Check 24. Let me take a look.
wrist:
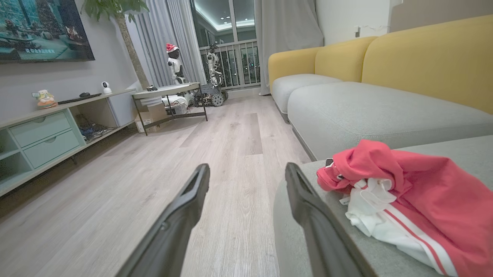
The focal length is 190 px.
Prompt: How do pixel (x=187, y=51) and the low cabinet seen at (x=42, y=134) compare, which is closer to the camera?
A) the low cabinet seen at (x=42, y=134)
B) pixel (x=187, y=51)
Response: A)

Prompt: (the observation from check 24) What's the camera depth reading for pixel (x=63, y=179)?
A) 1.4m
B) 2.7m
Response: A)

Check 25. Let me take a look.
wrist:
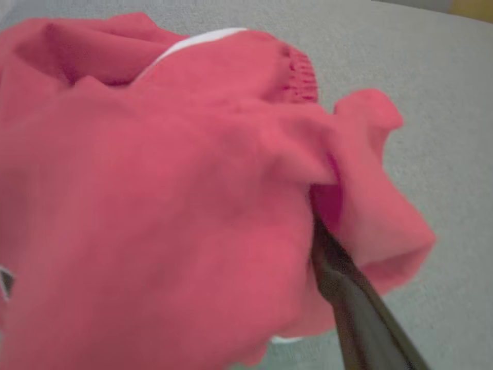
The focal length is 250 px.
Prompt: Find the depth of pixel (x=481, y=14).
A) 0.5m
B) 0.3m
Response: A)

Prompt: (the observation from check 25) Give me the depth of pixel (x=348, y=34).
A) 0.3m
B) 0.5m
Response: A)

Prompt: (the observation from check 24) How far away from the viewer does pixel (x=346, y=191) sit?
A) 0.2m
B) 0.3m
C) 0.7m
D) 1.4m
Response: B)

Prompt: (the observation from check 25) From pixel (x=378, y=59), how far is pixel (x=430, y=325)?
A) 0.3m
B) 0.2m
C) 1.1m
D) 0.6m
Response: A)

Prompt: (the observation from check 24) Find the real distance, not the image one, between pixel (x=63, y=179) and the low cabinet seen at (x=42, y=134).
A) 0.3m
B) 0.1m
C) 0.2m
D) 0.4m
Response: D)

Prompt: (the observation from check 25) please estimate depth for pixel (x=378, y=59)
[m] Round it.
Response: 0.3m

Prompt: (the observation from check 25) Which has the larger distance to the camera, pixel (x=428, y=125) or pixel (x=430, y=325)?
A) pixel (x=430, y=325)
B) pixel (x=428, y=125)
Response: B)

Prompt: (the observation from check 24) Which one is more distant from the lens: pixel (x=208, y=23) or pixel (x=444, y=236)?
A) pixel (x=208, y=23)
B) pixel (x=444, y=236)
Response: A)

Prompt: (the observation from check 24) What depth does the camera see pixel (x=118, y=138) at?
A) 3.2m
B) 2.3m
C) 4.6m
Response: B)

